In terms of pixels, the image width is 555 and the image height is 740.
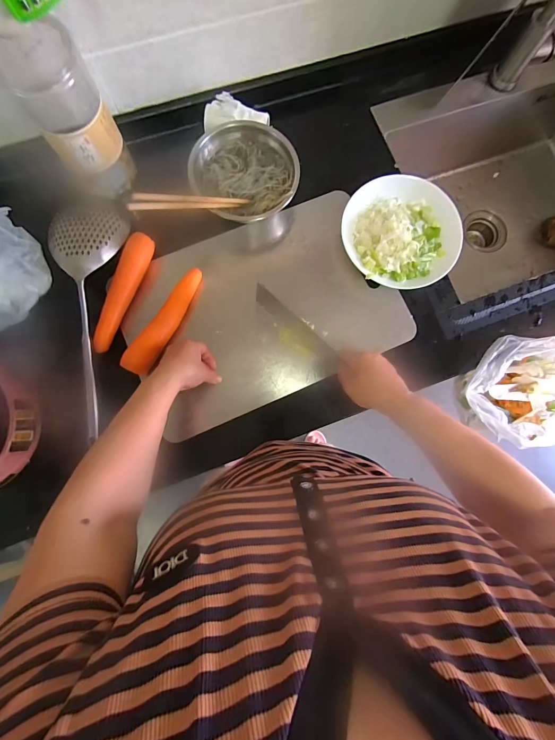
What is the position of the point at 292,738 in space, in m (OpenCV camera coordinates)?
(0.006, 0.145, 0.128)

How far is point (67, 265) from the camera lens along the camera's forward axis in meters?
0.481

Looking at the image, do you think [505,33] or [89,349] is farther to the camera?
[505,33]

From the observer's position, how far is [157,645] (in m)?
0.163

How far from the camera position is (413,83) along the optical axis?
576mm

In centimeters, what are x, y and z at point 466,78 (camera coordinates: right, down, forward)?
(35.7, -55.1, 61.6)

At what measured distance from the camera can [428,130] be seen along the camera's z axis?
0.726m

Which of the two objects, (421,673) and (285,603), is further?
(285,603)

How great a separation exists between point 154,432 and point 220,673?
0.250 m

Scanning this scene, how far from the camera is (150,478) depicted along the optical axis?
341 mm

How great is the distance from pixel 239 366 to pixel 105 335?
0.682 feet

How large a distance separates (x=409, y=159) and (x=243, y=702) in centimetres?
96.9

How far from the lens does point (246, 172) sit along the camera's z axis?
1.737ft

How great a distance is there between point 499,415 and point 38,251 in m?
0.733

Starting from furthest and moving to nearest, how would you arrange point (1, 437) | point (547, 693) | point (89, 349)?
point (89, 349) → point (1, 437) → point (547, 693)

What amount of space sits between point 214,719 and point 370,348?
1.543 feet

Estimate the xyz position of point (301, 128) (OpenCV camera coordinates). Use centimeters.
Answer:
(4.4, -44.4, 59.8)

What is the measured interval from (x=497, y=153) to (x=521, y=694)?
3.456ft

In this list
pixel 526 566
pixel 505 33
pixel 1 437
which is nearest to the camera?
pixel 526 566

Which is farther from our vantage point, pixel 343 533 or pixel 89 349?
pixel 89 349

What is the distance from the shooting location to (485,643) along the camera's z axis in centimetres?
16.4

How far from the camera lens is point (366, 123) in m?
0.584

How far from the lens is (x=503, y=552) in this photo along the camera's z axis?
0.740 feet
